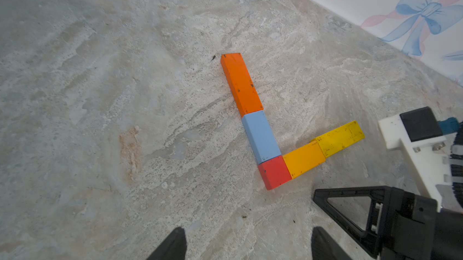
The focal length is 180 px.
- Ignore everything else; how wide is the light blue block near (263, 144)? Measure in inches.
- 1.2 in.
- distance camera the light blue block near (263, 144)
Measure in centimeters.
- 22.7 cm.
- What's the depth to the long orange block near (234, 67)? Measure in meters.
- 0.253 m.
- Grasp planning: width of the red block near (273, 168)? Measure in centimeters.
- 3.2 cm.
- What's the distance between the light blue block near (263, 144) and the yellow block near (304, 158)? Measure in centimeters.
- 5.7 cm.
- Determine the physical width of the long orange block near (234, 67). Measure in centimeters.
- 3.2 cm.
